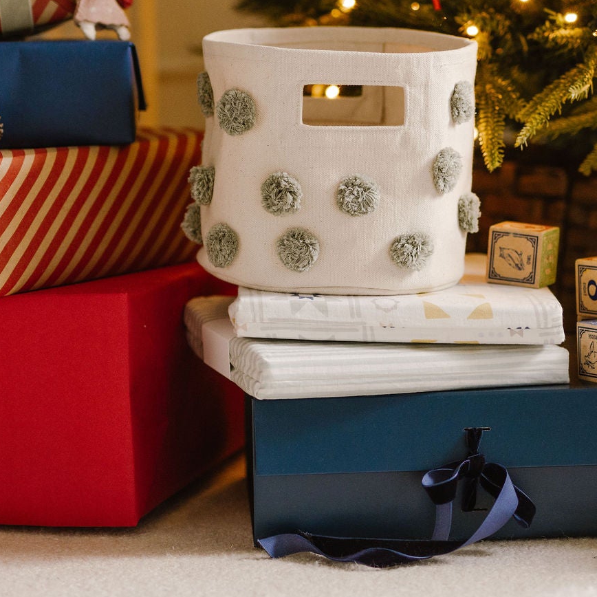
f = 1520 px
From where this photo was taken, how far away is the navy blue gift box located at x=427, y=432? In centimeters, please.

The depth is 96.6 centimeters.

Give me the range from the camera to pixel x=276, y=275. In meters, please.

I'd estimate 0.972 meters.

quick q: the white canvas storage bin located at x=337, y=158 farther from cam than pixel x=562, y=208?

no

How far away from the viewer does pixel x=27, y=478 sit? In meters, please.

It's 0.997 meters away.

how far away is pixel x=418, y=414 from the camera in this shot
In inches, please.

Pixel x=418, y=414 sits about 38.0 inches away.

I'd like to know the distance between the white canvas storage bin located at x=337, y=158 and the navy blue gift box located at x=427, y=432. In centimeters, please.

Somewhere around 18.3 centimeters.

